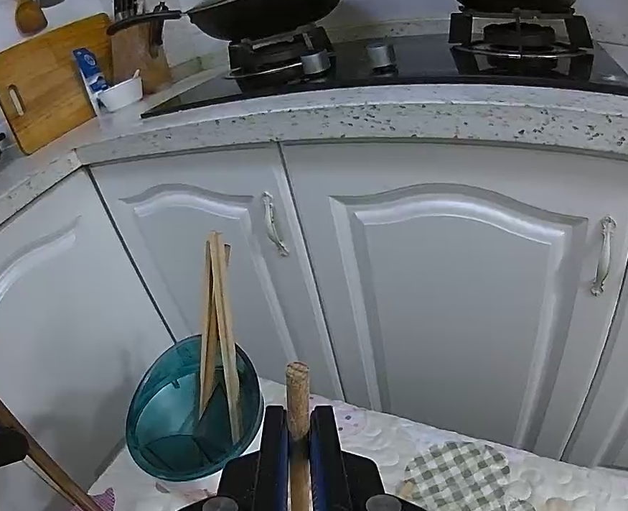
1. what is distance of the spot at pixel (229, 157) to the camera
61.3 centimetres
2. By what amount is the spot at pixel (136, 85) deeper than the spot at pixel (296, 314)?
19.9 centimetres
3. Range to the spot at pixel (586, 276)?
46.4 centimetres
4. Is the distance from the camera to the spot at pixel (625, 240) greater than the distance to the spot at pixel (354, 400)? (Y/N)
N
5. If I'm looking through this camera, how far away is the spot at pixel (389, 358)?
71.7 centimetres
